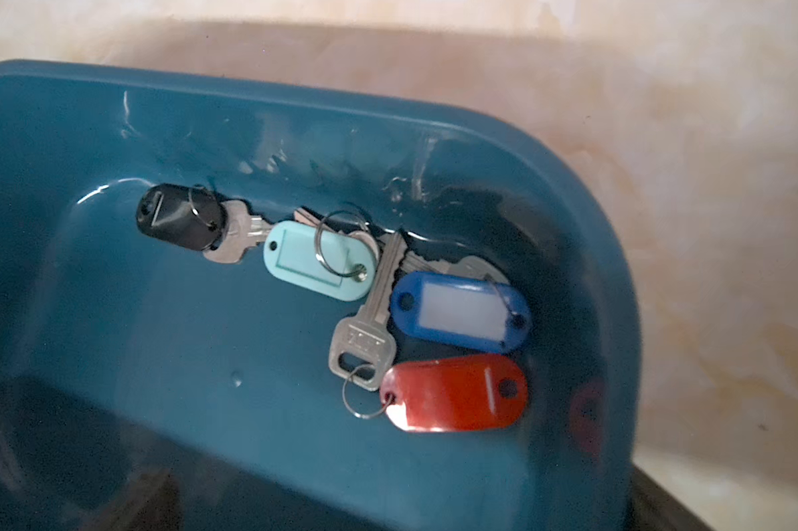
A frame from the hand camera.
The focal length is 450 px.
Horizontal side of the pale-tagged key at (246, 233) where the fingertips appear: right
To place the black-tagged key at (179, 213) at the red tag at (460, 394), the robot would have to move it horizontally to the right in the image.
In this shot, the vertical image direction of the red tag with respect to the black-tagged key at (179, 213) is down.
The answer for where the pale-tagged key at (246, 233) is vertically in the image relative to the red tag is up.
